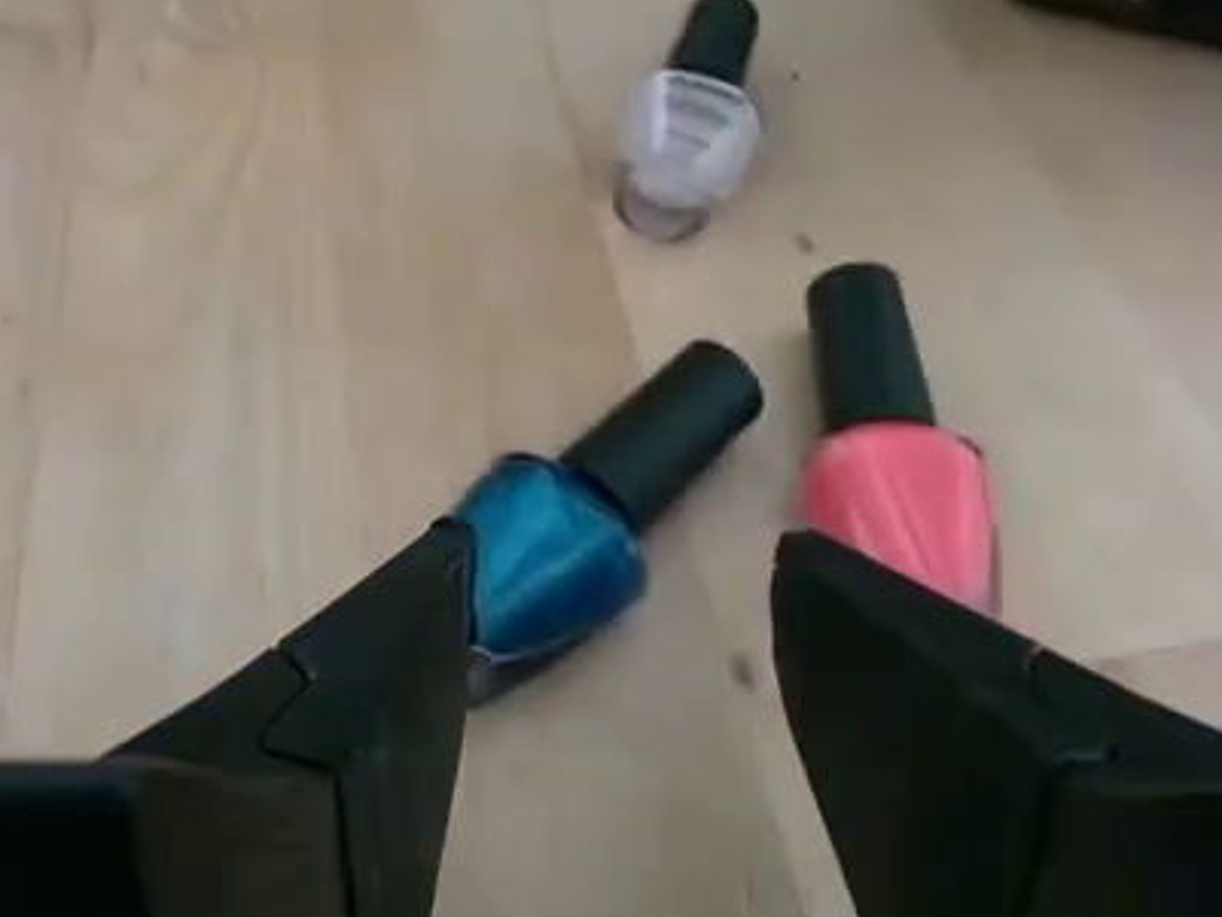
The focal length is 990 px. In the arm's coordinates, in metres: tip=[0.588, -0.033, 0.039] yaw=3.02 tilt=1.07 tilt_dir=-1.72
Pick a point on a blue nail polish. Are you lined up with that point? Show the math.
Blue nail polish: at (553, 540)
Where the gripper would land if it went straight down: (601, 642)
Offset right in the picture ≈ -0.006 m
Offset up in the picture ≈ 0.009 m
Picture right, in the arm's axes = (cos(yaw), sin(yaw)) = (cos(3.02), sin(3.02)) = (-0.993, 0.121)
Picture up, in the arm's axes = (-sin(yaw), cos(yaw)) = (-0.121, -0.993)
Move = offset right × picture right + offset up × picture up = -0.006 × (-0.993, 0.121) + 0.009 × (-0.121, -0.993) = (0.005, -0.010) m
Goal = tip + move = (0.588, -0.033) + (0.005, -0.010) = (0.593, -0.043) m
Distance to move = √(0.005² + (-0.010)²) = 0.011 m
Lined up (within 0.02 m)? 0.011 < 0.02, so yes
